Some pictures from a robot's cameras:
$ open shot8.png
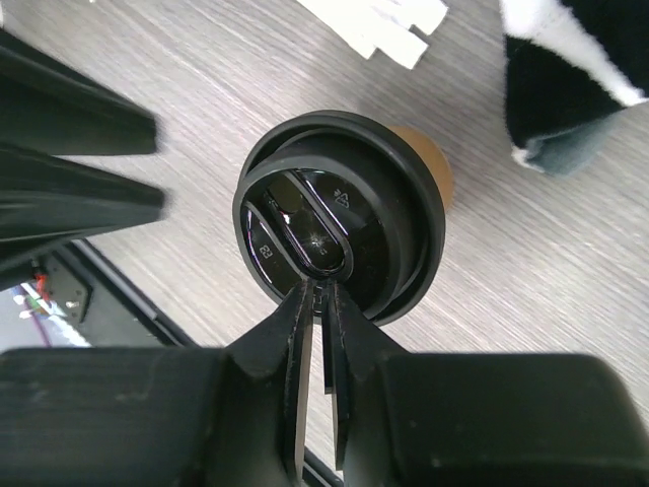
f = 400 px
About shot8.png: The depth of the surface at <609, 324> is 20.6 cm.
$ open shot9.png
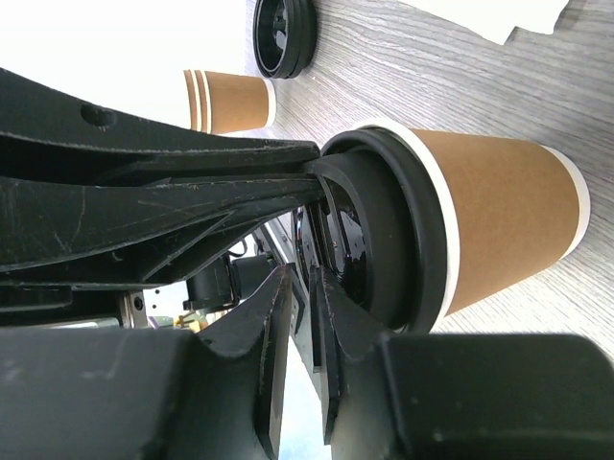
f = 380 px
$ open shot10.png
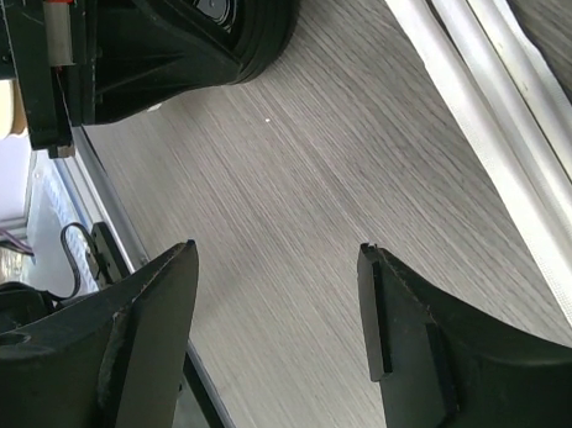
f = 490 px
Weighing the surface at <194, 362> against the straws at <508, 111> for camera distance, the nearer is the straws at <508, 111>.
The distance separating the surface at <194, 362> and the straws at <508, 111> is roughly 35.8 cm.
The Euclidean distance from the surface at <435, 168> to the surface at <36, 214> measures 65.5 cm.
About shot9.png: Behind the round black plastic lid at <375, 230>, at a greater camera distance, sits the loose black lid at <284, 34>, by 26.4 cm.
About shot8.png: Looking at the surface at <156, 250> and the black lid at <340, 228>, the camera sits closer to the black lid at <340, 228>.
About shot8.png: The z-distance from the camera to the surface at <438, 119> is 21.2 cm.
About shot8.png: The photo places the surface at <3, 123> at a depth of 10.3 cm.
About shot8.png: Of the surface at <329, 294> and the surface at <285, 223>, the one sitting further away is the surface at <285, 223>.
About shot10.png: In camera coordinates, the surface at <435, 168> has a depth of 21.3 cm.
